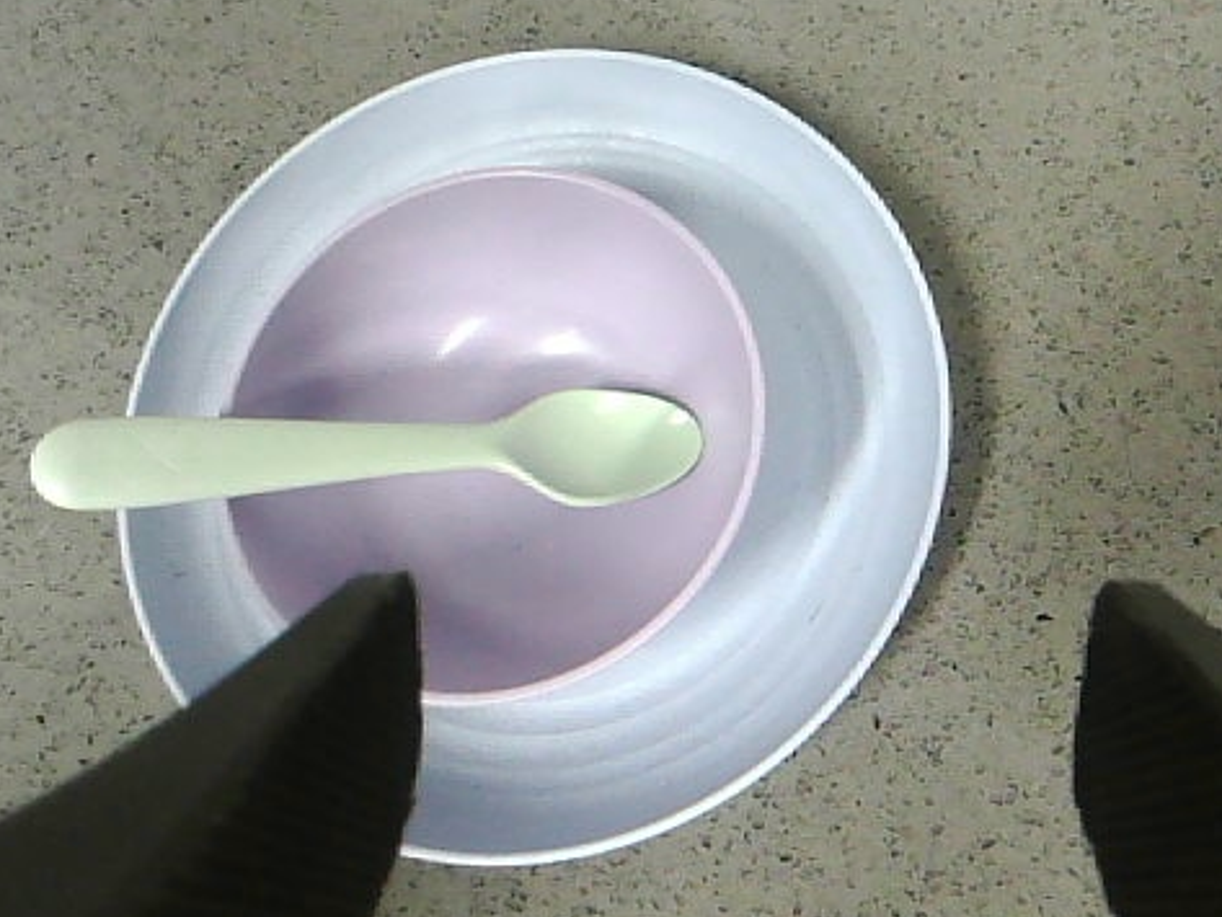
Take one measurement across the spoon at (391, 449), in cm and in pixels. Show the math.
Physical size ≈ 15.1 cm
Edge pixels: (34, 453), (701, 446)
Apparent size = √((701 - 34)² + (453 - 446)²) = 667 px
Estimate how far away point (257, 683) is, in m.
0.093
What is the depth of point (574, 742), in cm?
31.2
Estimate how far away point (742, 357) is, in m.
0.313
